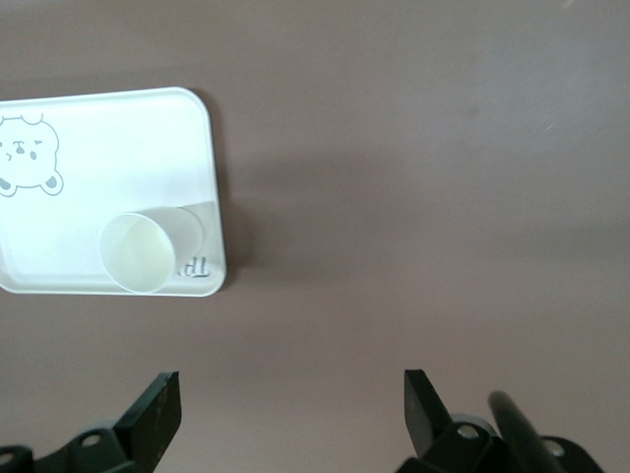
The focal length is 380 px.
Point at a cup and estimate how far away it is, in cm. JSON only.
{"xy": [125, 243], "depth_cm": 37.2}
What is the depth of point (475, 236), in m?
0.372
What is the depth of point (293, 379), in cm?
44.4
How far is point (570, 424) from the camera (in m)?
0.404
